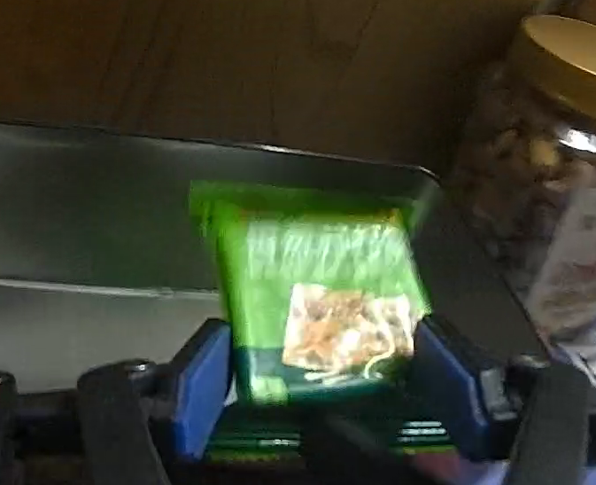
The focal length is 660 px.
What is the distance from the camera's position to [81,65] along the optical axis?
0.241 meters

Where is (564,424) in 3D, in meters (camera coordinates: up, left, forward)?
(-0.025, -0.036, 0.082)

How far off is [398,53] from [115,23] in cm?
12.9

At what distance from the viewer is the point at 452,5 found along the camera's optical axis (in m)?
0.278

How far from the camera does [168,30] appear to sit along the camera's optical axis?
0.243m

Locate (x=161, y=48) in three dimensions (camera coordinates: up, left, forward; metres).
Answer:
(0.076, 0.055, 0.248)

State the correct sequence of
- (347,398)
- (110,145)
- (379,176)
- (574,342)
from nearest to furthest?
(347,398) < (110,145) < (379,176) < (574,342)

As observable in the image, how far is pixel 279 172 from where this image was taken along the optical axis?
9.83 inches

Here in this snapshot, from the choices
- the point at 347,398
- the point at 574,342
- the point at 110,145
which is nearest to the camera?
the point at 347,398

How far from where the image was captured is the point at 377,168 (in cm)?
26.7

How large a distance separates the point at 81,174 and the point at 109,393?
5.50 inches

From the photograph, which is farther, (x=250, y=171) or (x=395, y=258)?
(x=250, y=171)

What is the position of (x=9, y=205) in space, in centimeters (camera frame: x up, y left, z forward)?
(1.1, 9.9, 21.1)

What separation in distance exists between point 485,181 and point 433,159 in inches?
2.01

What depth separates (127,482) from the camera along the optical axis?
7.1 cm

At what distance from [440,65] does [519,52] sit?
41 millimetres

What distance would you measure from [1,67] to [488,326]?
0.202m

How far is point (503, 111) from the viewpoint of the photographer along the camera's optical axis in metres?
0.288

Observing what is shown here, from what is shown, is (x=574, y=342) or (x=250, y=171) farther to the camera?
(x=574, y=342)

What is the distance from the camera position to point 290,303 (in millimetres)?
150

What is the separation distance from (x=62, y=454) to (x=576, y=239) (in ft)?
0.820

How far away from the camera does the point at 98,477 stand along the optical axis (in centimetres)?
7.1
